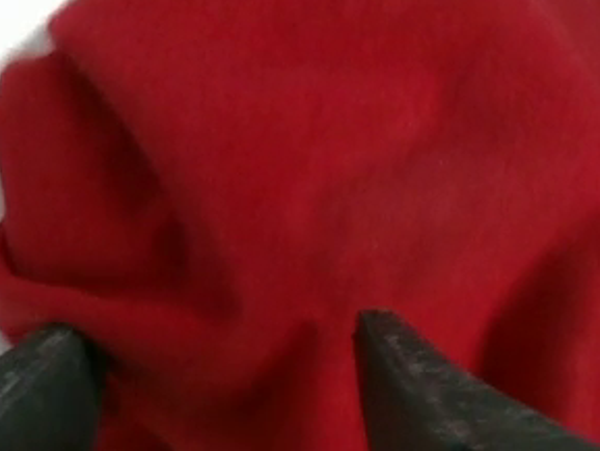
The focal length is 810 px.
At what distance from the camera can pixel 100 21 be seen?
5.45 inches

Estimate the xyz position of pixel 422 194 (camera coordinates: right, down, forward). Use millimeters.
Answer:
(22, -6, 152)

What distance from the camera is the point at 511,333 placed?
0.166 metres

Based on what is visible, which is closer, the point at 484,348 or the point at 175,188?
the point at 175,188

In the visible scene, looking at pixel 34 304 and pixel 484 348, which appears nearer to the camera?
pixel 34 304

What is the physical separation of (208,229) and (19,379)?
0.044 m

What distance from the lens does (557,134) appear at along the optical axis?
159 mm

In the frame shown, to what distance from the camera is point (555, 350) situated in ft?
0.533

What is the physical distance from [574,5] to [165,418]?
14.1cm

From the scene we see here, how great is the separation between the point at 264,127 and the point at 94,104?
1.22 inches

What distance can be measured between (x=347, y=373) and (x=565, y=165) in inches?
2.30

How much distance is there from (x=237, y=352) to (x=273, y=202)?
0.026 meters

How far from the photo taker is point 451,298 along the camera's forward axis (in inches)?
6.14

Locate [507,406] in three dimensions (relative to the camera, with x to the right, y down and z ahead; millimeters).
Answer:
(24, 21, 96)

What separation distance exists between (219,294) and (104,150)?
3.3 centimetres

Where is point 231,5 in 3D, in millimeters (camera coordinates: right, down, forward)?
(-12, -39, 145)

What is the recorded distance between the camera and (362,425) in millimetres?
148

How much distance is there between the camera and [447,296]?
6.11 inches

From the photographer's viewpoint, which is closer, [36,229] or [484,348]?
[36,229]

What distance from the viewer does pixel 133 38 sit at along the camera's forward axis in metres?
0.138

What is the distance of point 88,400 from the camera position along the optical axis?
13.9 cm
